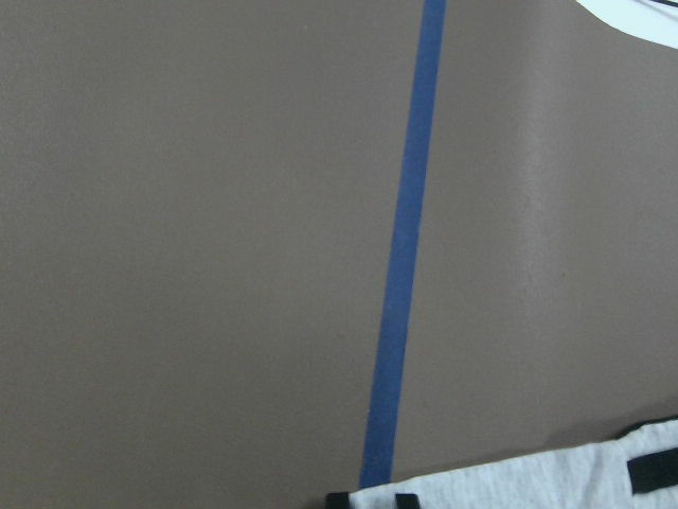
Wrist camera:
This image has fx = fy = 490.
Is the surface at (558, 353) located more distant from the camera compared to the surface at (190, 421)? Yes or no?
Answer:
yes
What's the depth to the surface at (35, 310)? Give it in metres.
Answer:
0.159
distance from camera to the surface at (673, 65)? Give it in metres.
Answer:
0.243
From where this photo was taken, how far away is the surface at (142, 59)? Give it in metres.
Answer:
0.193
What's the camera's distance to the surface at (299, 97)? Give it in metres.
Answer:
0.200
